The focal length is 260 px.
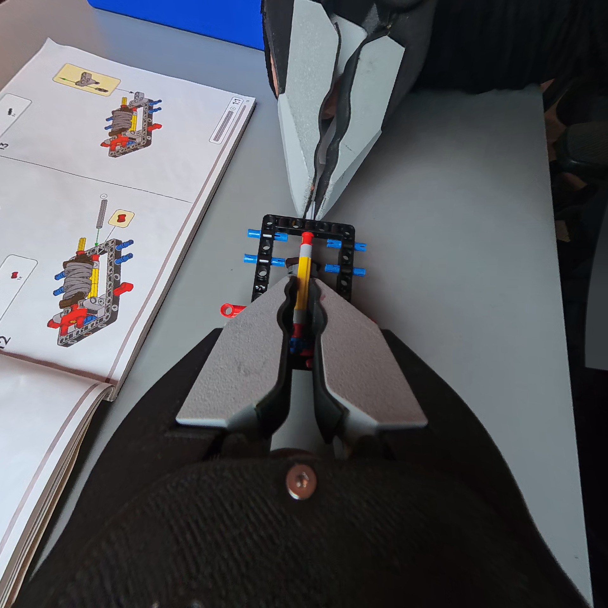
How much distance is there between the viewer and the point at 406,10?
0.440 ft

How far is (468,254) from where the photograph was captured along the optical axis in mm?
201

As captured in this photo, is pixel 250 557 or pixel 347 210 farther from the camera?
pixel 347 210

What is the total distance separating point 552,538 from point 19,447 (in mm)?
273

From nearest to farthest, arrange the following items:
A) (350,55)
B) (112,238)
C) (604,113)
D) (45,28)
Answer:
(350,55)
(112,238)
(45,28)
(604,113)

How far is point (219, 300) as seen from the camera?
6.69 inches

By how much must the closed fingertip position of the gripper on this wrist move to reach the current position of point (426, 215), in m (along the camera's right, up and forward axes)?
(0.101, 0.058, 0.059)

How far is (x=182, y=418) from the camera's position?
65 mm

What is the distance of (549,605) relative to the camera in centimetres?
3.8

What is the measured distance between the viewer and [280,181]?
0.21m

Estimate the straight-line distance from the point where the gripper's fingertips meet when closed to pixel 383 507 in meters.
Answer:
0.12

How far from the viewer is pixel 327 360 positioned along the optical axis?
0.08 meters

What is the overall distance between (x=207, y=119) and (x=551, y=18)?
32.3 cm

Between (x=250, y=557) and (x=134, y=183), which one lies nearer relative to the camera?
(x=250, y=557)

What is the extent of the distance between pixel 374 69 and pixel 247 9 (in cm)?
20.5

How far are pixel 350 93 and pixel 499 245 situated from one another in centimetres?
16.5

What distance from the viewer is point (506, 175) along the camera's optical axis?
237 millimetres

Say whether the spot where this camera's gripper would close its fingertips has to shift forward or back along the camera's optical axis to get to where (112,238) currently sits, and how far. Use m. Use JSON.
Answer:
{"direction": "forward", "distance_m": 0.021}

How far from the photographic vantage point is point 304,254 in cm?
14.9

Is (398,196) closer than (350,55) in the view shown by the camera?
No

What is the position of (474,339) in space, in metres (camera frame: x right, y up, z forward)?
(0.118, -0.024, 0.176)

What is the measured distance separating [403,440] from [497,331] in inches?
6.49

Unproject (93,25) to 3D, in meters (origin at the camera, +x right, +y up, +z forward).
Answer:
(-0.214, 0.284, 0.260)

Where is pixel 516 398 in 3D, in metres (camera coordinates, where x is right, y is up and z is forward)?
(0.137, -0.061, 0.164)

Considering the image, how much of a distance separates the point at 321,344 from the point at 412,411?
0.03 m

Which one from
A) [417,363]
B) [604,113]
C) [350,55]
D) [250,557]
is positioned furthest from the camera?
[604,113]

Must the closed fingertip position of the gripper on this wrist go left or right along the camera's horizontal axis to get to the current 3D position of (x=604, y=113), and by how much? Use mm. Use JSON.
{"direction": "right", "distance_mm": 608}
